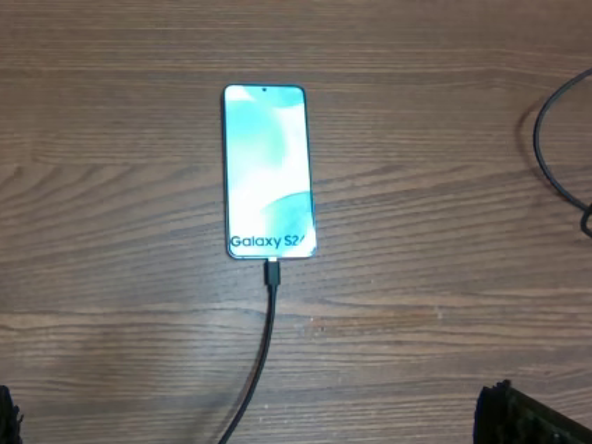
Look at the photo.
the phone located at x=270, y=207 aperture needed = 75 millimeters
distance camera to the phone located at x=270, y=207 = 388 millimeters
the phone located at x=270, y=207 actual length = 157 millimeters
